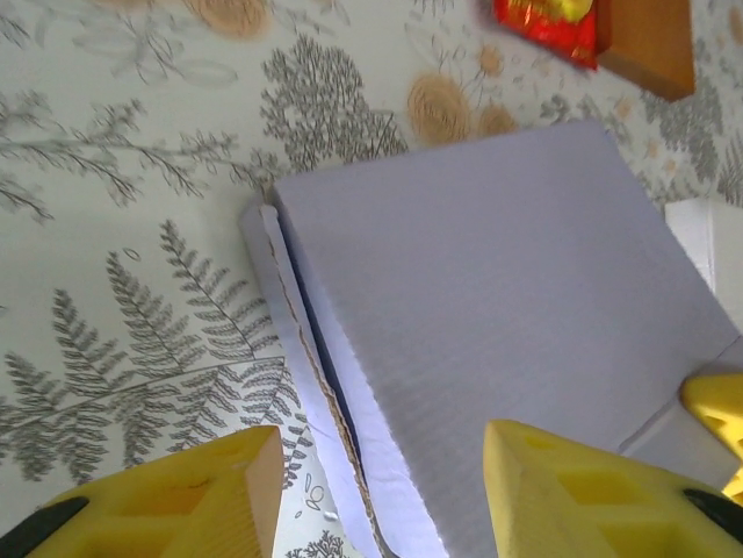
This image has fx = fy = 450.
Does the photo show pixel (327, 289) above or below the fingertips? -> above
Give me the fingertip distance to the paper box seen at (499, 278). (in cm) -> 9.4 cm
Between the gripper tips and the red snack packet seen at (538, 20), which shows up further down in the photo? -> the gripper tips
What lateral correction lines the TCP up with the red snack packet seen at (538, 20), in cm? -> 8.9 cm right
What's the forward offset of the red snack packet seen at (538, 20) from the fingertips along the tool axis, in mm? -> 220 mm
